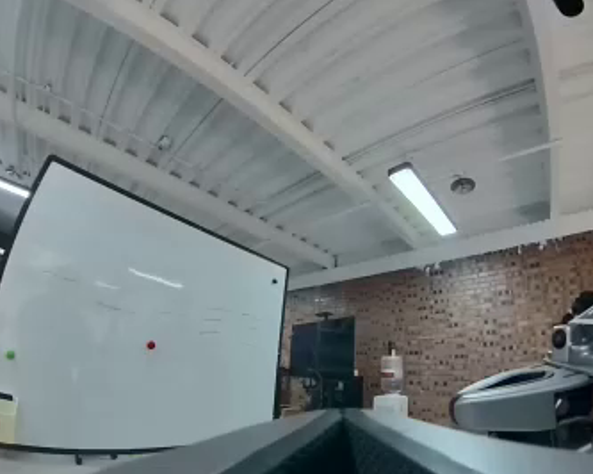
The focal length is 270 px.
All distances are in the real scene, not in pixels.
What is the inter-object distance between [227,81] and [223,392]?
206.8 centimetres

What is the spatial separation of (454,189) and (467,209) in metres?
1.305

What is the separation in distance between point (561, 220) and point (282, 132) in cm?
363.0

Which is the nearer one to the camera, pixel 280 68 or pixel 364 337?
pixel 280 68

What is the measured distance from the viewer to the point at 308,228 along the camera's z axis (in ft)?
14.457

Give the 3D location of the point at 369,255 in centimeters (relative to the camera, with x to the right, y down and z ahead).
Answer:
(127.5, 31.8, 459.0)

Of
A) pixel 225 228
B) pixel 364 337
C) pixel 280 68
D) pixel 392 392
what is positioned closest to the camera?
pixel 280 68

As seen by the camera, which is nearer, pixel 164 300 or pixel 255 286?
pixel 164 300

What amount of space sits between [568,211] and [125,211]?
4.728 metres

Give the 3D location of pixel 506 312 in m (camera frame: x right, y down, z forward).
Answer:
(2.609, 0.911, 2.646)

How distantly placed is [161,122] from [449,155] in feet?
9.770

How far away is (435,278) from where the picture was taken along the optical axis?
3.526 meters

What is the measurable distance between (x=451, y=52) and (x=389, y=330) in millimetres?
3521

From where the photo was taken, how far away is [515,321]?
2.526 m

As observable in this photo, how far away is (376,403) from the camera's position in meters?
2.959

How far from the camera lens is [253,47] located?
6.060ft

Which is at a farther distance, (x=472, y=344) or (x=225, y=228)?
(x=225, y=228)

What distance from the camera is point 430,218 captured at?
269.9cm

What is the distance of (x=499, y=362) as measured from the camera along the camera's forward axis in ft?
8.065

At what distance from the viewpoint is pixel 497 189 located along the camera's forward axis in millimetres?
2801

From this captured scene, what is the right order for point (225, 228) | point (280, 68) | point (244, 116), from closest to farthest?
point (280, 68) → point (244, 116) → point (225, 228)

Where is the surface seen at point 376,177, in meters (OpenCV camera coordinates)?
(0.911, -0.709, 3.017)

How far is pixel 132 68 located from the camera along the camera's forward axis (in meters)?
2.051
